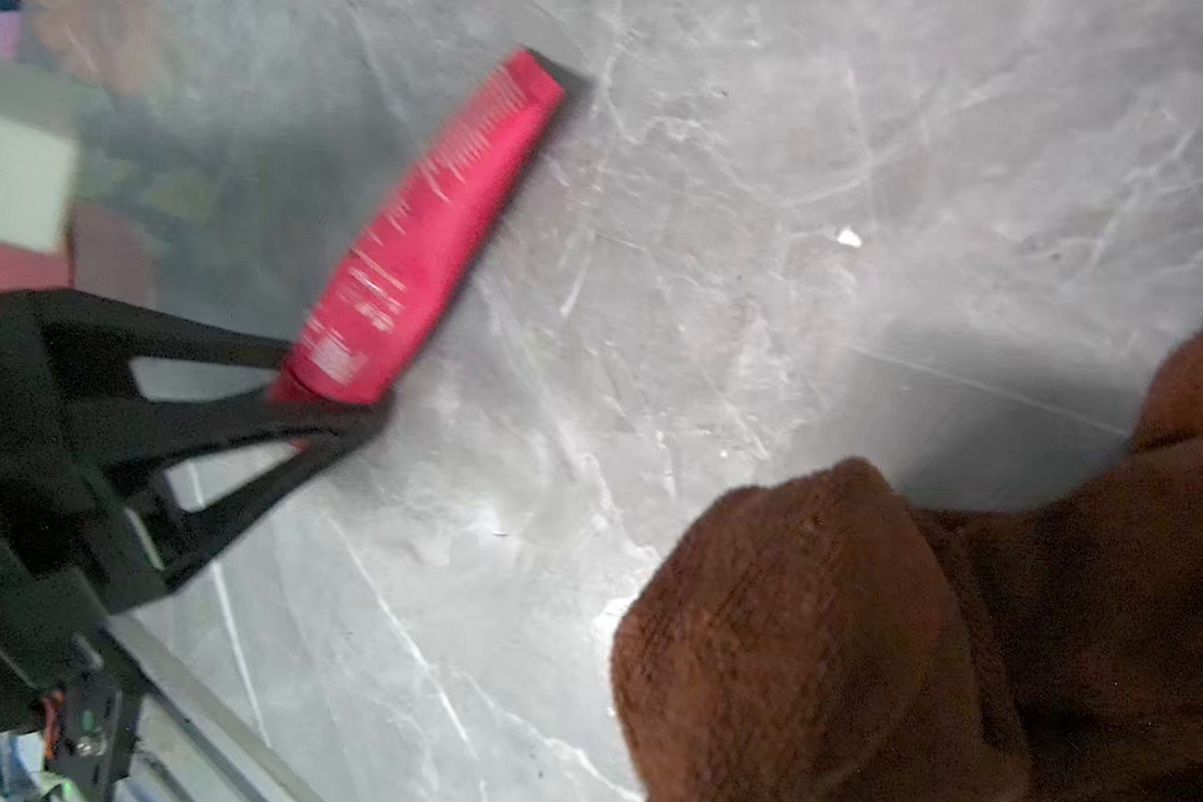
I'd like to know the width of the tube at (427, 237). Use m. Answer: 0.033 m
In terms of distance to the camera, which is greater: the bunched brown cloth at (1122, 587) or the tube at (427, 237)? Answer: the tube
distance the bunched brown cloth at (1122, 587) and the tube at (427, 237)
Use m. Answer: 0.202 m
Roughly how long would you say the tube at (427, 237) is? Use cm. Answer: 13.0 cm
